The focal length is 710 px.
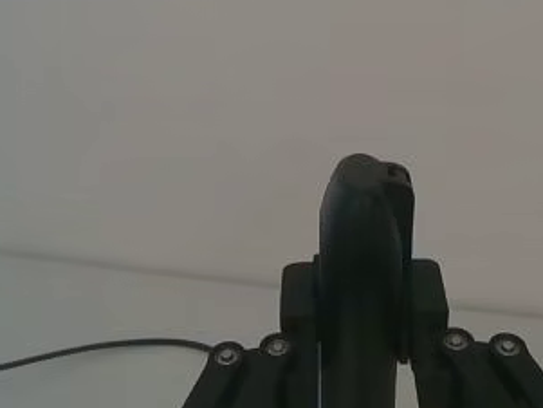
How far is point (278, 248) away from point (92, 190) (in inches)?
7.62

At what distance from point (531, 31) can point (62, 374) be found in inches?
15.88

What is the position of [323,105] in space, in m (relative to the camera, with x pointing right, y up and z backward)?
(0.039, 0.073, -0.522)

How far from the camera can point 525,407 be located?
0.136 meters

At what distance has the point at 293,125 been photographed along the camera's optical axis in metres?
0.542

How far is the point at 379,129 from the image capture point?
1.672 feet

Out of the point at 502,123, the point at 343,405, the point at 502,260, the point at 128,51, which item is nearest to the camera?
the point at 343,405

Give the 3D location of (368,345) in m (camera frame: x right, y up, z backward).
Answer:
(0.022, -0.032, -0.160)

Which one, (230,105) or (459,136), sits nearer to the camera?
(459,136)

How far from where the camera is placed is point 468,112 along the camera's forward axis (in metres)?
0.472

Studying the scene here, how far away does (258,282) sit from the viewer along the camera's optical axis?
62.9cm

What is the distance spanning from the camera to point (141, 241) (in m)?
0.677

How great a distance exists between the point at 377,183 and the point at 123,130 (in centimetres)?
49.9

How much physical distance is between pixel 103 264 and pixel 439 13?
42.4 centimetres

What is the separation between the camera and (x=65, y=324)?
0.602 meters

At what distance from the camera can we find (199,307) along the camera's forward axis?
590 mm

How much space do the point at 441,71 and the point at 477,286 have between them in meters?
0.169

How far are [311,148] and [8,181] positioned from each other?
346mm

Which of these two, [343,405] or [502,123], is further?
[502,123]

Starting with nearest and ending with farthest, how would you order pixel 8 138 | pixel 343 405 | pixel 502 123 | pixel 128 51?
pixel 343 405, pixel 502 123, pixel 128 51, pixel 8 138

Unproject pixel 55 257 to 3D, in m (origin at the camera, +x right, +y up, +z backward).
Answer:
(-0.219, -0.053, -0.747)

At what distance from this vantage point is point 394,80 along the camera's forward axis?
19.19 inches

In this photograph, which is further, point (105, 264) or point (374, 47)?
point (105, 264)
